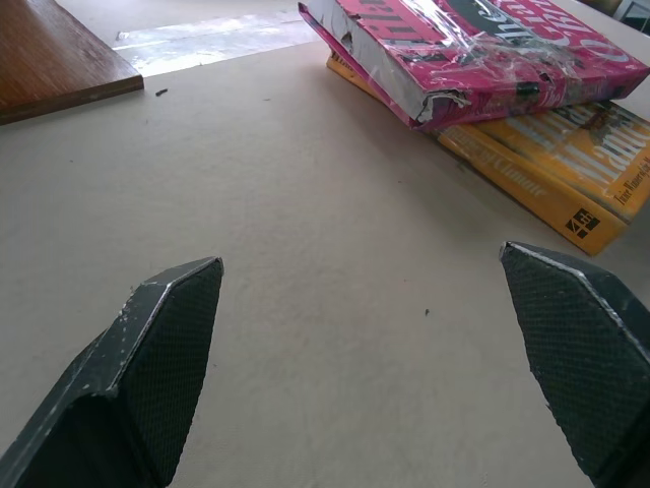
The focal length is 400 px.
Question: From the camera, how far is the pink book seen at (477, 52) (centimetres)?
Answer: Around 24.1 cm.

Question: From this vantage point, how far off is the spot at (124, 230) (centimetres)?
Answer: Around 15.6 cm.

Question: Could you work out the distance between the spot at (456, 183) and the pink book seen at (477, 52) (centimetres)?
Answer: Around 8.3 cm.

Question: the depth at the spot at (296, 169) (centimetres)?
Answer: Around 20.6 cm.

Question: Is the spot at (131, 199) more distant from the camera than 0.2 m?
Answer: No.

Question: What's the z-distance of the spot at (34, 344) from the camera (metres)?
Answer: Around 0.122 m.

